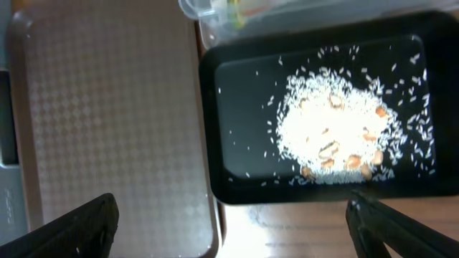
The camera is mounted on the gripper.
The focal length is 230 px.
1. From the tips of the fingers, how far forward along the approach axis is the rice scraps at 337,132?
0.180 m.
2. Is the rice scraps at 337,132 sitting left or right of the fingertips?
Right.
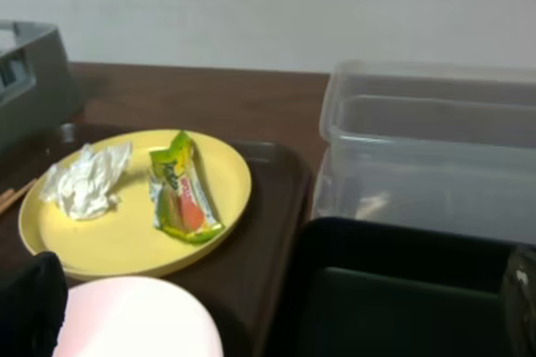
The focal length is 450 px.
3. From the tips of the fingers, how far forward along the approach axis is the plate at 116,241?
0.201 m.
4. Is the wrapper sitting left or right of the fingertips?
Left.
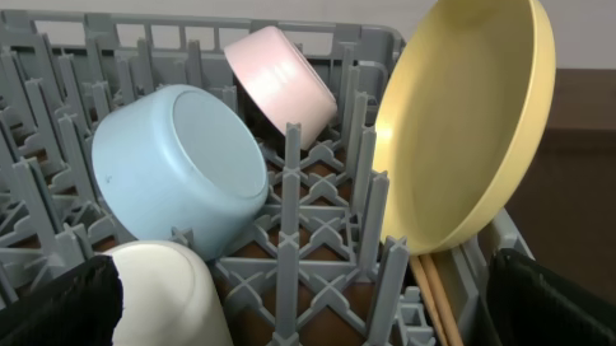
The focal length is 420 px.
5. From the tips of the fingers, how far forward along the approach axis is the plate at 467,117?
0.186 m.
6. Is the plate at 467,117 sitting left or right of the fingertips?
Right.
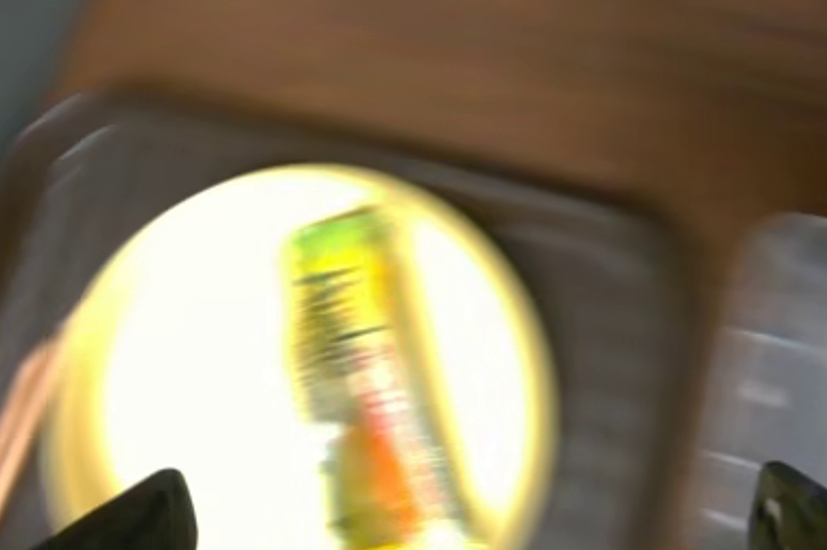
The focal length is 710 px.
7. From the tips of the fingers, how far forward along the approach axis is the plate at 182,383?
0.167 m.
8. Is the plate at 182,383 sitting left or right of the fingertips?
Left.
